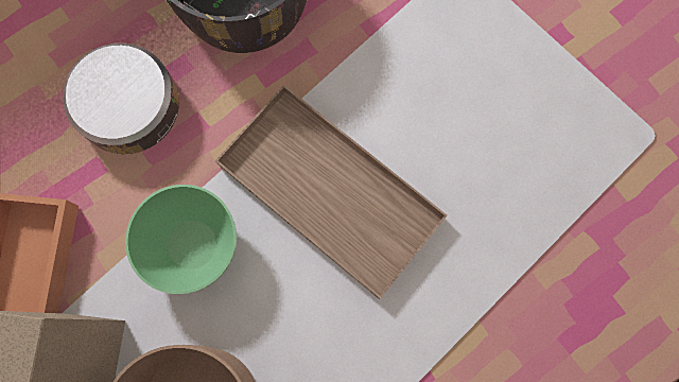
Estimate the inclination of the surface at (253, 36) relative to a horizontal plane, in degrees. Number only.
85
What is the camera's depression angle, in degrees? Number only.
78
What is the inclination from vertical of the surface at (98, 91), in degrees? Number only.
90
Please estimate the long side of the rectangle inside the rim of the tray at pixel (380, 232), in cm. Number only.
16.6
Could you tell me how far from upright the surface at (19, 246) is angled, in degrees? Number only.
90
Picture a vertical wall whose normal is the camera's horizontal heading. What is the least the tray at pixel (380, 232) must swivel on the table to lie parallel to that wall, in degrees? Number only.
40
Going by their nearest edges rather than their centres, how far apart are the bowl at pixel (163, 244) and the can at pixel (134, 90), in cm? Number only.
4.8
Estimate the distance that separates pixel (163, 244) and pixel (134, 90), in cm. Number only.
12.2
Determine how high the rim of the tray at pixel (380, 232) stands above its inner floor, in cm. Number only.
1.2
